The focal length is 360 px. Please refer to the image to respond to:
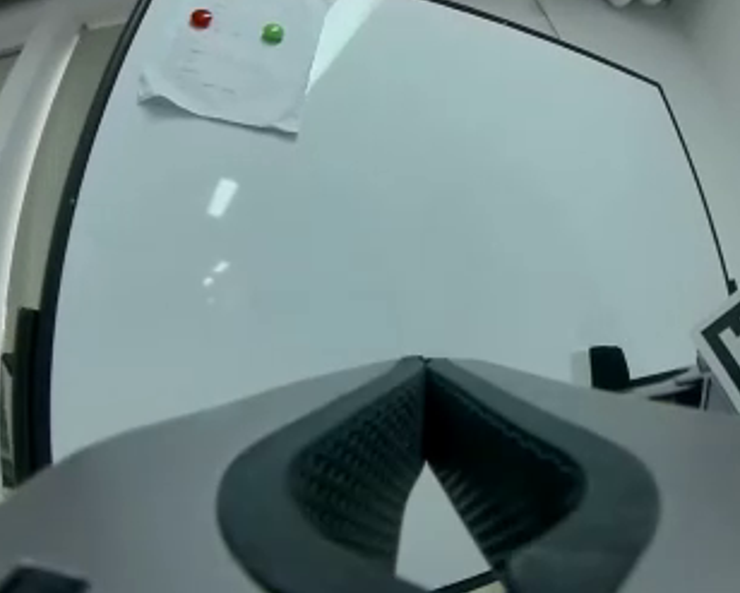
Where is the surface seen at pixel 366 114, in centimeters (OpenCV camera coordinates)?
(-1.0, -23.9, 43.9)

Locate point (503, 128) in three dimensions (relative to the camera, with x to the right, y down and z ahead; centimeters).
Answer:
(21.0, -26.0, 50.2)

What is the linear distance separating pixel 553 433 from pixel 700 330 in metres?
0.204

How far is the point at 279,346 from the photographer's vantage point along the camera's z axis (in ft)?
1.251

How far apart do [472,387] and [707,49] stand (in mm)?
2317

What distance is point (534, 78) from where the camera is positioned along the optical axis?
547 mm

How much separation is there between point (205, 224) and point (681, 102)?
1.851 metres

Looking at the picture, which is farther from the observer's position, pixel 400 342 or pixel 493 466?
pixel 400 342

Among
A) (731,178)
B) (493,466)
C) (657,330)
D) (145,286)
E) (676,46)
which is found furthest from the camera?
(676,46)

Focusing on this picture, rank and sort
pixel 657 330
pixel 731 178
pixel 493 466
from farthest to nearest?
pixel 731 178
pixel 657 330
pixel 493 466

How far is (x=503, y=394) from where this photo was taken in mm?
90

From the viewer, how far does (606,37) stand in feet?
3.739

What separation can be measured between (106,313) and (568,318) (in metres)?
0.560

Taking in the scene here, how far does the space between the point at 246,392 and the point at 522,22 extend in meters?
1.639

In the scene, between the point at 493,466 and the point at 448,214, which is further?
the point at 448,214

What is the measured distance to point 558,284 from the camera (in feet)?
1.598

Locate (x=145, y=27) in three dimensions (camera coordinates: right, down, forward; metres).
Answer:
(-0.319, -0.331, 0.366)

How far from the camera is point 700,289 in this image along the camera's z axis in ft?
1.976

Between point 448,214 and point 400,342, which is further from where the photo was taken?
point 448,214

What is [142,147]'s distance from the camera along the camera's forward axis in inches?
14.15

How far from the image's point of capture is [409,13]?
48.7 cm

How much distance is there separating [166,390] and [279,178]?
0.250 m

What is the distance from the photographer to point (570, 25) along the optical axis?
1.147 m
